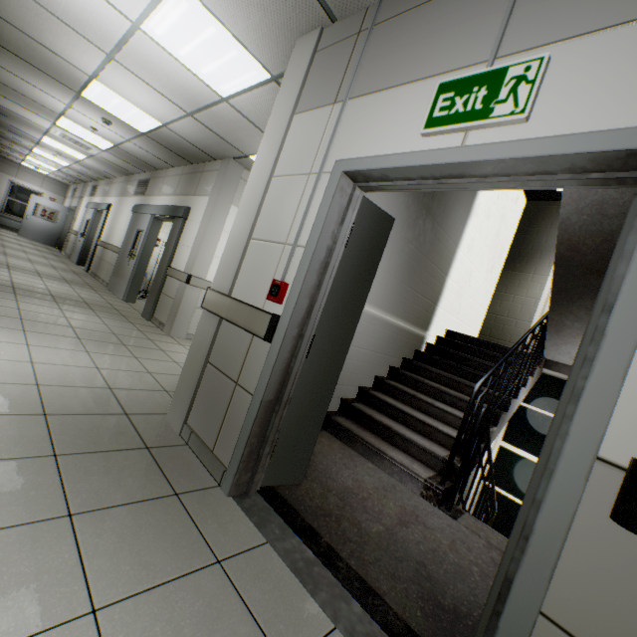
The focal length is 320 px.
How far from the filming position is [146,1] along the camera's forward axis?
2750mm

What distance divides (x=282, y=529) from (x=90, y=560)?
0.93m

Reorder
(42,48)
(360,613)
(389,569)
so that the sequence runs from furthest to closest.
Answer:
(42,48)
(389,569)
(360,613)

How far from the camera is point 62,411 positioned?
2.23m

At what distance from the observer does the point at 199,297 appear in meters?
5.79

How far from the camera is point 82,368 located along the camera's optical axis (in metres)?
3.03

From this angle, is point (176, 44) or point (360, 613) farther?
point (176, 44)

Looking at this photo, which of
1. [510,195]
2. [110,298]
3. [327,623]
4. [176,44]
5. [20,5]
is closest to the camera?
[327,623]

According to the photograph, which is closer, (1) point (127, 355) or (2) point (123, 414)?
(2) point (123, 414)

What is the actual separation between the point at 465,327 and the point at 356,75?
541cm

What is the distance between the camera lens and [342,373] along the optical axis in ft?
12.7

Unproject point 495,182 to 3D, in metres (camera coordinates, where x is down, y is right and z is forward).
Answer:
(-0.62, 0.81, 1.45)

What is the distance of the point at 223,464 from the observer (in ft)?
6.81

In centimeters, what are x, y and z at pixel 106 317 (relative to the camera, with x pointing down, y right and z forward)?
(-3, -358, 536)

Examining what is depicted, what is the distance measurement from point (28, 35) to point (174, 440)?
17.5 feet

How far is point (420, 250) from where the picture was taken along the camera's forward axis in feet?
14.4

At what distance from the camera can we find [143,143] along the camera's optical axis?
6.39 meters

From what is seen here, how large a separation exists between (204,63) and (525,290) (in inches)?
266

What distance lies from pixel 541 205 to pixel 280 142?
6771mm

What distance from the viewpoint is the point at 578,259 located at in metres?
3.31

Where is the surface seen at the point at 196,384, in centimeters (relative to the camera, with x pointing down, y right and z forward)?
(51, -93, 244)

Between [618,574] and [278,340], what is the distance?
1627 millimetres
